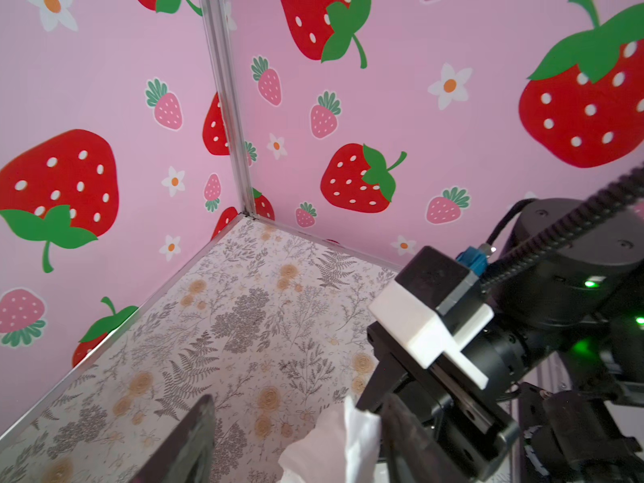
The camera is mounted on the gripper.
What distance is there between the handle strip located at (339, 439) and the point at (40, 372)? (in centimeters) Around 63.8 centimeters, point to point.
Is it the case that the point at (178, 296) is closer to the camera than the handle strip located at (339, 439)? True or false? False.
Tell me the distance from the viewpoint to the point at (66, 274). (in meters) Somewhere near 0.435 meters.
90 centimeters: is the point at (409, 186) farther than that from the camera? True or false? False.
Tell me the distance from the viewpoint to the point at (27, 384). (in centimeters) 41.6 centimeters.
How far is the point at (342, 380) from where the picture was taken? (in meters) I'd say 0.483 meters.
